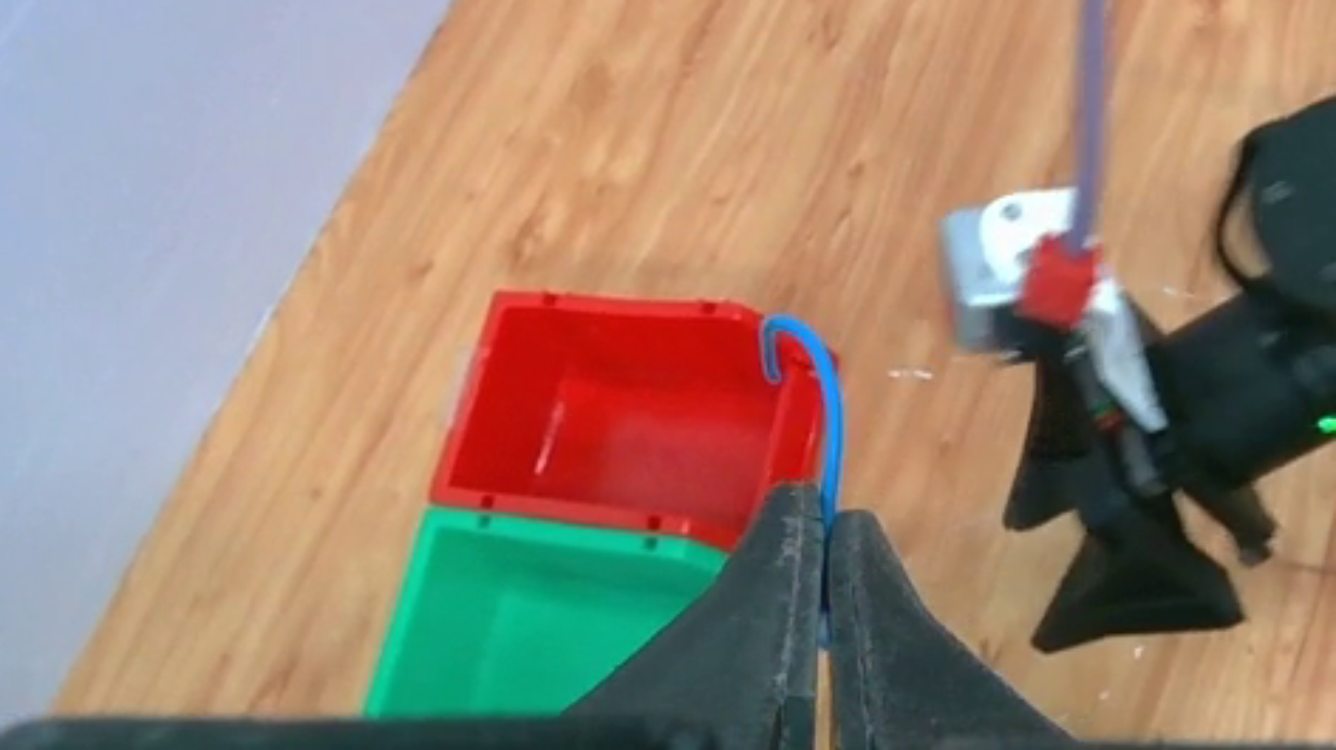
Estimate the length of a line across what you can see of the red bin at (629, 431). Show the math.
True size: about 18.4 cm
Opposite edges: (465, 385), (817, 439)
Size in the image = sqrt((817 - 465)^2 + (439 - 385)^2) = 356 px
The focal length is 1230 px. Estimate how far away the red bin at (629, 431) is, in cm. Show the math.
Distance from the camera = focal length * true size / size in the image = 1230 * 18.4 / 356 = 63.6 cm
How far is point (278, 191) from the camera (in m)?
0.758
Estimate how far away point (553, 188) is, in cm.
76.6
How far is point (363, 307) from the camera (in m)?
0.762
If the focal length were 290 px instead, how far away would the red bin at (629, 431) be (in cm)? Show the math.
Distance from the camera = focal length * true size / size in the image = 290 * 18.4 / 356 = 15.0 cm
